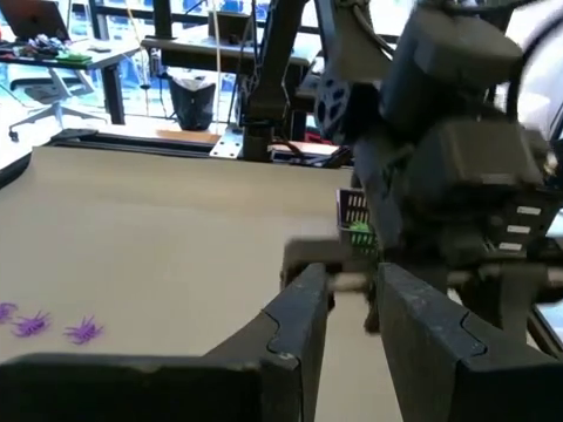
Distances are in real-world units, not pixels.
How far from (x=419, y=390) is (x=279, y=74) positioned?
0.57 m

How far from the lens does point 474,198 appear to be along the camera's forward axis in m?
0.18

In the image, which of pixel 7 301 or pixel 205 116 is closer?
pixel 7 301

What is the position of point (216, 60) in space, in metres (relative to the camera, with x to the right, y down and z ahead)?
(-0.176, -0.411, 1.051)

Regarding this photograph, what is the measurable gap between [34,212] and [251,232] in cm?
29.7

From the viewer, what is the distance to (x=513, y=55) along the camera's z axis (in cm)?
18.8

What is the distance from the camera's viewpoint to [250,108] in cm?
63.7

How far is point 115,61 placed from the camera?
2.09 meters

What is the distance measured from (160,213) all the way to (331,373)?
1.117 feet

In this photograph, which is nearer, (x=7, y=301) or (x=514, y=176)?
(x=514, y=176)

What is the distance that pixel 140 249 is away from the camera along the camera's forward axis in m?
0.49

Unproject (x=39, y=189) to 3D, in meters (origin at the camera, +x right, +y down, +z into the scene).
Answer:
(-0.365, -0.033, 0.594)

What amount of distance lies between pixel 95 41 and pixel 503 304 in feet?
8.72

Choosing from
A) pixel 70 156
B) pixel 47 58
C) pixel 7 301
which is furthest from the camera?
pixel 47 58

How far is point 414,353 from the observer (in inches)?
2.87

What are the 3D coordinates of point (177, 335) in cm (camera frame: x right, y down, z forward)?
(-10.0, 12.2, 37.4)

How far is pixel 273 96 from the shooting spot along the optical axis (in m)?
0.62

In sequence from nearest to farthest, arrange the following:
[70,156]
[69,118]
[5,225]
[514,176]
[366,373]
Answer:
[514,176] < [366,373] < [5,225] < [70,156] < [69,118]

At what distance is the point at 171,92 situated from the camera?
3241mm

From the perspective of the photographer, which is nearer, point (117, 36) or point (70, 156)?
point (70, 156)

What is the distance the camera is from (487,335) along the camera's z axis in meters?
0.06

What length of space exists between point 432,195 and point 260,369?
16.7cm

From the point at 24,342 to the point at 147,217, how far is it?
0.752 ft
